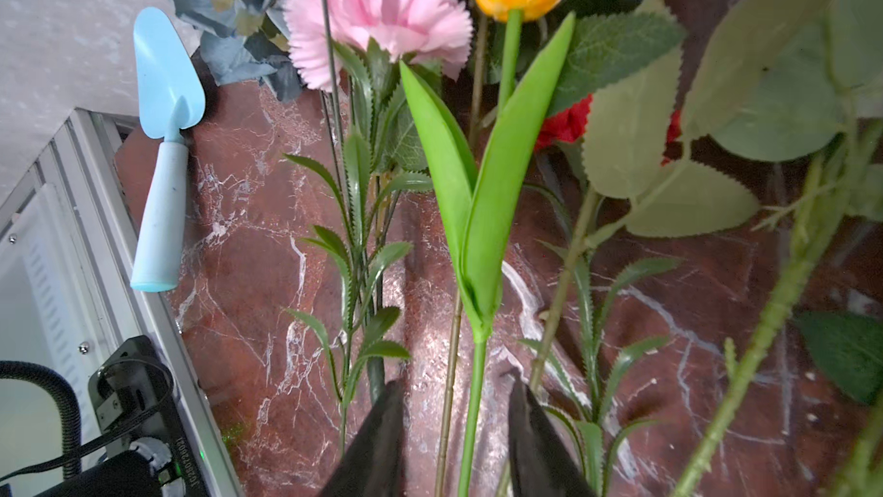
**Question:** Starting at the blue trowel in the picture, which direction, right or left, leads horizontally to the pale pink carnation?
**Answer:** Right

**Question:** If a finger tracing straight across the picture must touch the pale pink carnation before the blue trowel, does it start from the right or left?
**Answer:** Right

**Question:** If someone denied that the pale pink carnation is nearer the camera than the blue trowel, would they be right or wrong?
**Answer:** Wrong

